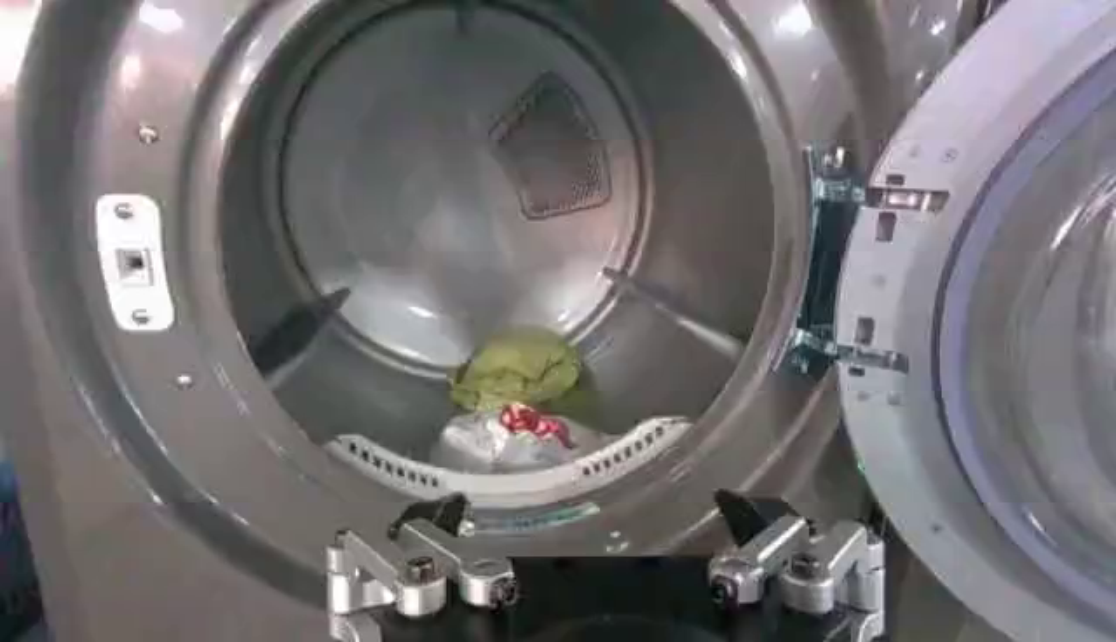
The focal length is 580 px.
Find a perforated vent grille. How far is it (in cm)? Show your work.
Location: (551, 152)
Opposite edges: (524, 95), (578, 210)
Size in the image = √((578 − 524)² + (210 − 95)²) = 127 px
Physical size ≈ 2.7 cm
Distance from the camera = focal length × physical size / size in the image = 580 × 2.7 / 127 = 12.3 cm
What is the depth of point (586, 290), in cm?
12.9
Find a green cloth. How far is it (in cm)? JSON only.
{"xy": [525, 367], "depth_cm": 11.7}
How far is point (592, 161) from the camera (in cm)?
12.7
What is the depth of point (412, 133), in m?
0.125
